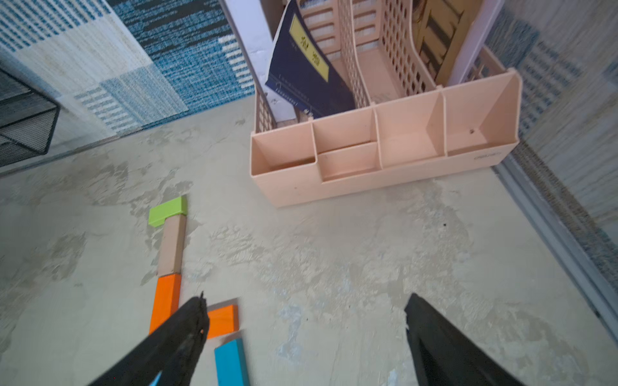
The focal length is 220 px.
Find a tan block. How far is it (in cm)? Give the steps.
Position in the image: (174, 227)
Opposite edges: (168, 274), (176, 215)
Size in pixels = √((176 − 168)² + (274 − 215)²) = 60 px
Physical size ≈ 8.9 cm
Distance from the camera = focal length × physical size ÷ size in pixels = 220 × 8.9 ÷ 60 = 32.6 cm
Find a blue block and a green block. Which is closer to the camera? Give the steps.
Blue block: pixel (232, 362), depth ≈ 24.9 cm
Green block: pixel (172, 208), depth ≈ 37.1 cm
Depths: 24.9 < 37.1
Answer: blue block
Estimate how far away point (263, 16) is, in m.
0.28
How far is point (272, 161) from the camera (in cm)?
32.9
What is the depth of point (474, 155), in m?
0.28
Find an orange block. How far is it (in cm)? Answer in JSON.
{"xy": [224, 317], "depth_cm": 27.5}
